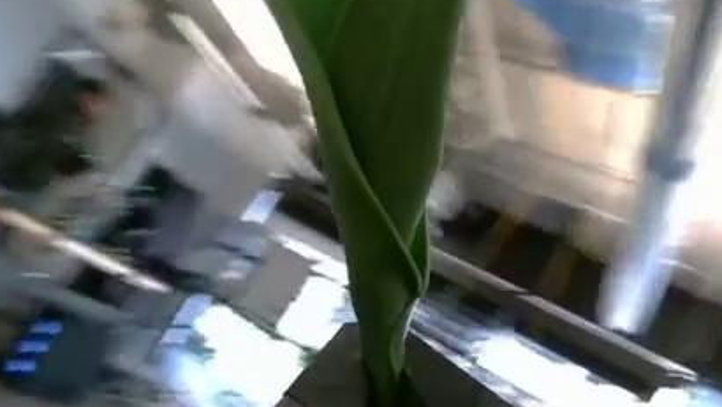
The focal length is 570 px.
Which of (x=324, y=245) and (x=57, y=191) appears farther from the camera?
(x=324, y=245)

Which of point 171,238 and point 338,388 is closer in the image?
point 338,388

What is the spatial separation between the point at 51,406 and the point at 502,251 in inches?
131.50

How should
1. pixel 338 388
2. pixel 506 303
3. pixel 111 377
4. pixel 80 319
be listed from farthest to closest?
pixel 506 303 > pixel 111 377 > pixel 80 319 > pixel 338 388

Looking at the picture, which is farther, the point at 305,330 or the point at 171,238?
the point at 305,330

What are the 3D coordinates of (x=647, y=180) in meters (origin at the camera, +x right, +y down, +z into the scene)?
(1.118, -0.084, 2.323)

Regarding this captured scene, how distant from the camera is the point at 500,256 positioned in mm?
4565

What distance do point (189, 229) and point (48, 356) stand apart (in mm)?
1255

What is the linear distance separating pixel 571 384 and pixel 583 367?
0.16 m

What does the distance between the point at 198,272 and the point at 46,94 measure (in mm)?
1455

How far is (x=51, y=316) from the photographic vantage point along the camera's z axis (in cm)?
287.9

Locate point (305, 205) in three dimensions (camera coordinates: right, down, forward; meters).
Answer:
(-0.476, 0.022, 4.797)

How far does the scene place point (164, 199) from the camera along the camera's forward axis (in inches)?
144.90

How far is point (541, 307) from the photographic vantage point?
14.565 feet

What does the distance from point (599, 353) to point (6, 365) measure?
3.93 metres

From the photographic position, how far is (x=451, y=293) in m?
4.53

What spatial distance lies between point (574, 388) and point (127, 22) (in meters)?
4.15

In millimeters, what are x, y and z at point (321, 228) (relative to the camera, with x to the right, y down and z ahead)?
(-340, 213, 4753)

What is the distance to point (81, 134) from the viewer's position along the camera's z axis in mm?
3308

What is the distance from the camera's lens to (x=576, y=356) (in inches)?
169.08

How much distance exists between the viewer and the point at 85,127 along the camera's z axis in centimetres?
332.5

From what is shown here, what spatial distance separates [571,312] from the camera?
4.40 meters

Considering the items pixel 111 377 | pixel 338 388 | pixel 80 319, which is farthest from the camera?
pixel 111 377
